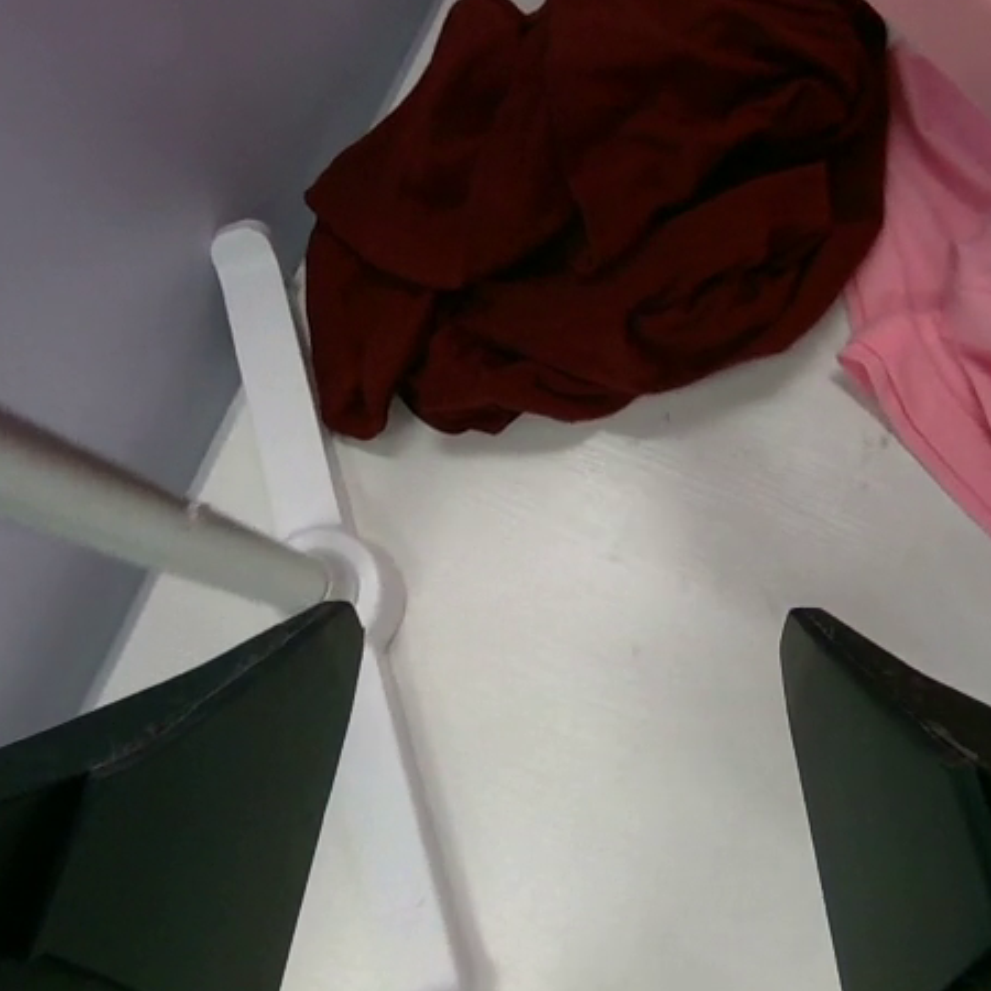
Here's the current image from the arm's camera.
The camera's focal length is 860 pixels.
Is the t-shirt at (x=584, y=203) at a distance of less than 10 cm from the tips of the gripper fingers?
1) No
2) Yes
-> 1
